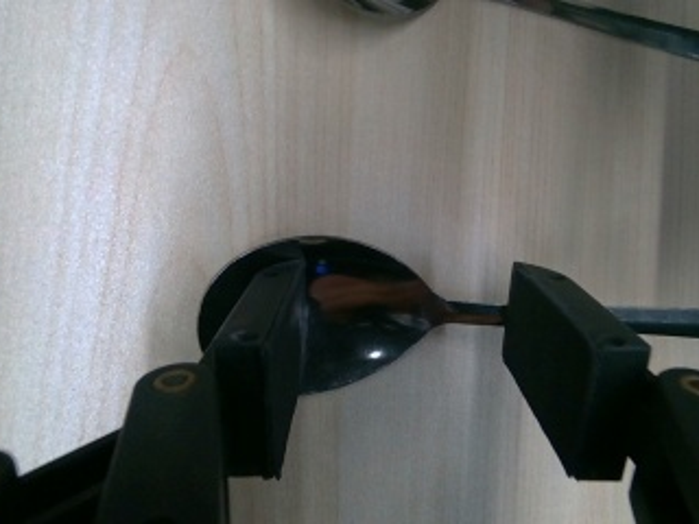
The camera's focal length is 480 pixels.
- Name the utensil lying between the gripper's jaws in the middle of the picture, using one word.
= spoon
- Could you check which is nearer to the camera, the point at <529, 66> or the point at <223, 158>?
= point at <223, 158>
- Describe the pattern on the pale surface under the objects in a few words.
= light wood grain streaks
- Give me the depth of the point at <357, 433>. (in inches)
= 4.5
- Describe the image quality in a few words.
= slightly soft and grainy
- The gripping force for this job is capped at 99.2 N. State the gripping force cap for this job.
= 99.2 N
- From the camera, how far is the spoon at <368, 328>, in inches?
= 3.7
- Estimate depth: the point at <180, 160>. (in inches)
= 4.0
